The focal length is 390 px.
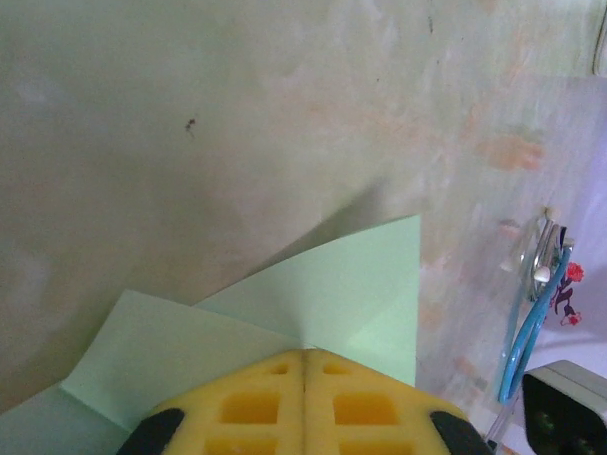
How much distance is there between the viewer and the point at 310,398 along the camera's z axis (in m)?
0.07

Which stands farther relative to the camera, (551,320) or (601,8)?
(551,320)

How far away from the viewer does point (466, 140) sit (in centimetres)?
14.7

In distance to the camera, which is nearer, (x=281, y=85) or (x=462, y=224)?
(x=281, y=85)

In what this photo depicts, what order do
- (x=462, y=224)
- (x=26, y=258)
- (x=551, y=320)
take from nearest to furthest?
(x=26, y=258), (x=462, y=224), (x=551, y=320)

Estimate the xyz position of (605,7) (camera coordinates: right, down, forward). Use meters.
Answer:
(0.236, -0.172, 0.305)

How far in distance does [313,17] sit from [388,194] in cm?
5.4

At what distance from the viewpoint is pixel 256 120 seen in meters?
0.07

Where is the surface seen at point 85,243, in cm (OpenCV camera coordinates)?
(-2.8, 0.2, 5.0)

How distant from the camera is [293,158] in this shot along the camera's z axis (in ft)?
0.25

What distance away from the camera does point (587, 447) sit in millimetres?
168

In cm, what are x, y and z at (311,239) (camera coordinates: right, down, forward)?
(0.2, 0.3, 8.8)

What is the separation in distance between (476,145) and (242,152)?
12.3 cm

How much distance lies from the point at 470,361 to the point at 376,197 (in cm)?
21.3

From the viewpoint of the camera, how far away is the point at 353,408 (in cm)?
7.2

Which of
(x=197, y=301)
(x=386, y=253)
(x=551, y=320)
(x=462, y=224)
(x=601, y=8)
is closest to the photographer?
(x=197, y=301)

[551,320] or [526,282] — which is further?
[551,320]

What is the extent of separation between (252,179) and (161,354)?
0.03m

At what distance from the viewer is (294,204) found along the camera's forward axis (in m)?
0.08

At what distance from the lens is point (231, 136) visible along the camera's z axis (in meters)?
0.06

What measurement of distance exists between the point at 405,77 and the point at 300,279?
0.06 meters

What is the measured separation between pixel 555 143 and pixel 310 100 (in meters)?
0.30

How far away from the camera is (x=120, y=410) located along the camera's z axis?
0.198 feet
